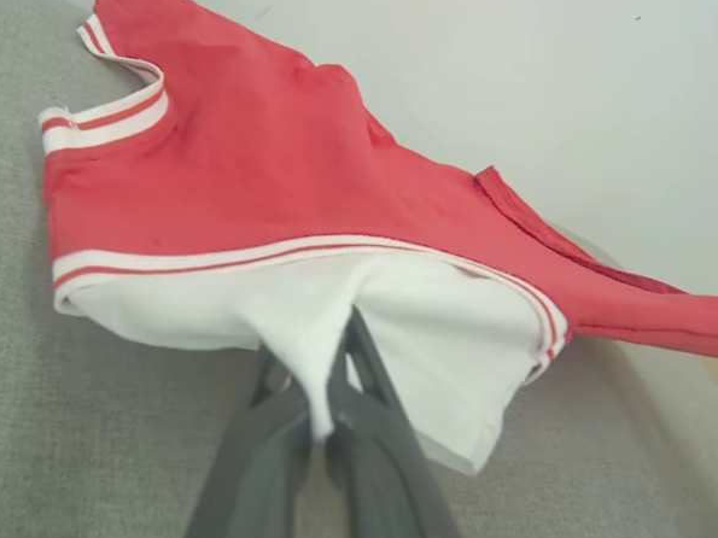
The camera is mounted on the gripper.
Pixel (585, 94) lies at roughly 75.8 centimeters from the camera.
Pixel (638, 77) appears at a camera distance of 76.5 centimeters.
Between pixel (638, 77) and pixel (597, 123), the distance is 6.9 centimeters.
